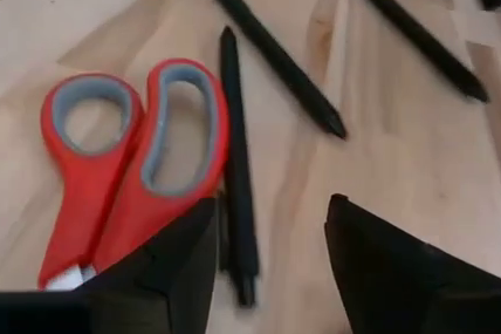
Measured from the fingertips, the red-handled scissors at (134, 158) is 57 millimeters away.
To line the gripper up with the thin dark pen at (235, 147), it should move 12 millimeters to the left and 2 millimeters up.
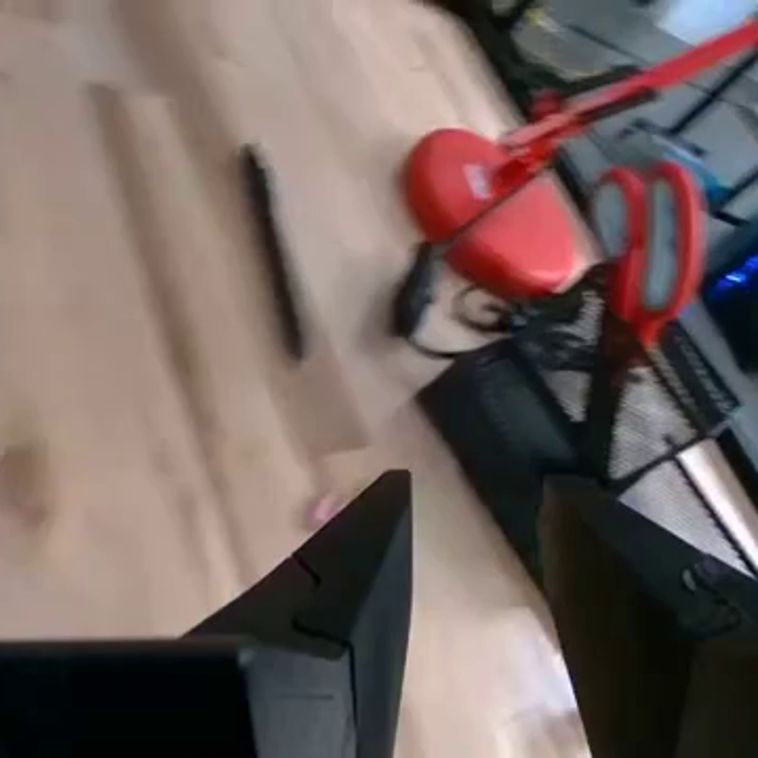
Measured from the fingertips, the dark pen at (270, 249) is 289 millimeters away.
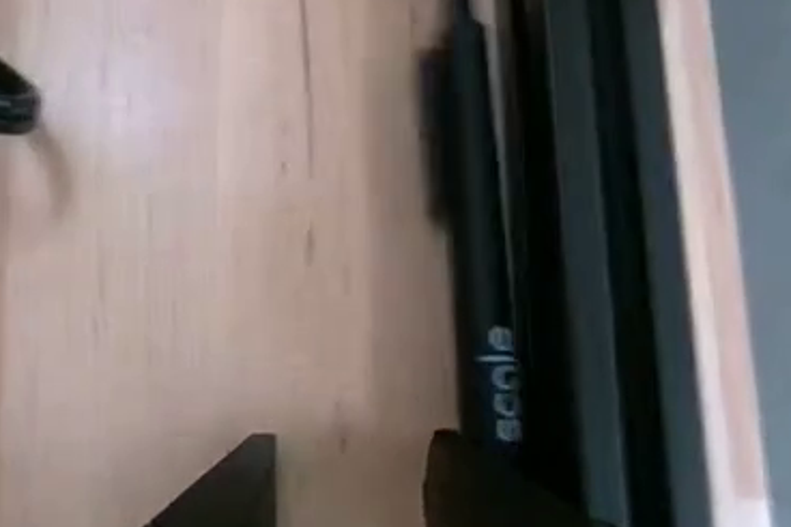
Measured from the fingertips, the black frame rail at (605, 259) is 46 millimeters away.
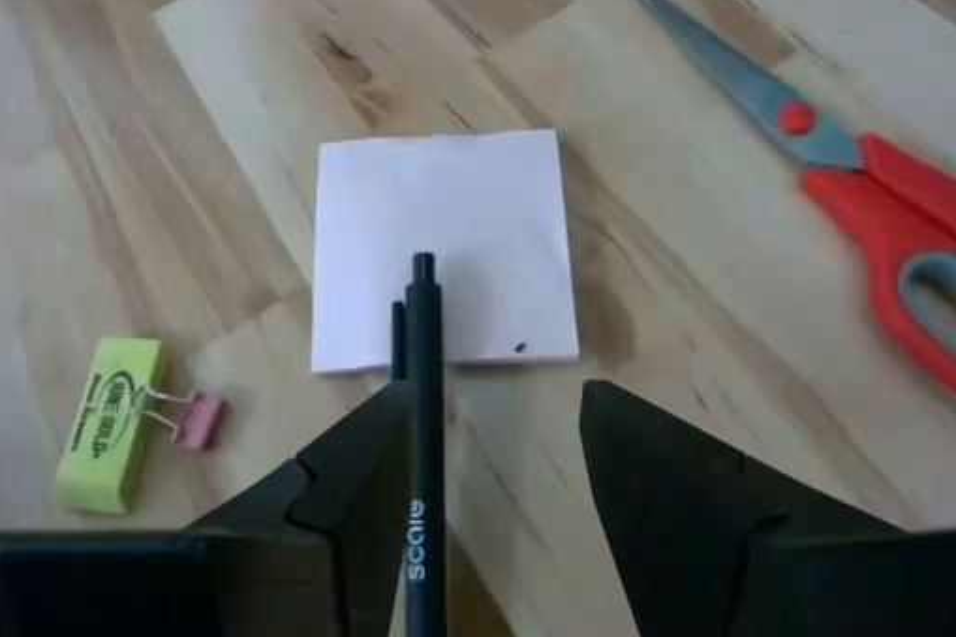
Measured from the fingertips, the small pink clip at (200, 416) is 105 millimeters away.
